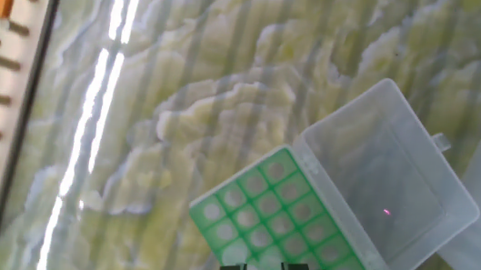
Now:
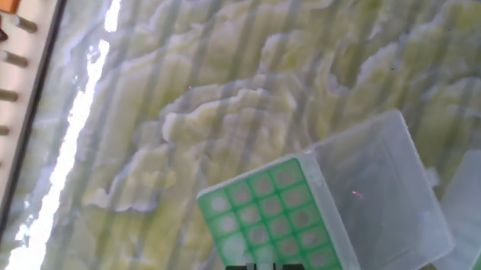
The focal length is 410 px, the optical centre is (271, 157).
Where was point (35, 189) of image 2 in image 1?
[28, 193]
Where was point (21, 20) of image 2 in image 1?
[12, 24]
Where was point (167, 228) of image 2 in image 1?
[164, 232]
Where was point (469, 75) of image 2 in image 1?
[480, 58]
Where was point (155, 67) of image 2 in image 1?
[149, 65]
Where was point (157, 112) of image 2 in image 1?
[151, 110]
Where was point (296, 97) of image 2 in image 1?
[295, 89]
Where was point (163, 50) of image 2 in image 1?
[155, 47]
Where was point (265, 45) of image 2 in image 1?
[260, 36]
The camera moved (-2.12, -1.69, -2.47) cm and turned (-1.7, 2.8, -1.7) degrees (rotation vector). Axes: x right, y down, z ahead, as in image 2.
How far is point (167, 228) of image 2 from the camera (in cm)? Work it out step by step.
Match in image 1: (164, 232)
Lens distortion: small
Without the rotation = (164, 232) rotated by (1.7, -2.8, 1.7) degrees = (141, 217)
Shift in x = 141 - 167 = -26 px
Pixels from centre = 141 - 271 = -130 px
Depth = (focal length * move right - pixels from centre * move ahead) / shift = (410 * (-2.12) - (-130) * (-2.47)) / (-26) = (-869.2 - 321.1) / (-26) = -1190.3 / (-26) = 45.8 cm
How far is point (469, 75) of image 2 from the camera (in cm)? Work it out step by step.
Match in image 1: (480, 58)
Lens distortion: small
Without the rotation = (480, 58) rotated by (1.7, -2.8, 1.7) degrees = (460, 53)
Shift in y = 53 - 75 = -22 px
Pixels from centre = 53 - 157 = -104 px
Depth = (focal length * move down - pixels from centre * move ahead) / shift = (410 * (-1.69) - (-104) * (-2.47)) / (-22) = (-692.9 - 256.88) / (-22) = -949.78 / (-22) = 43.2 cm
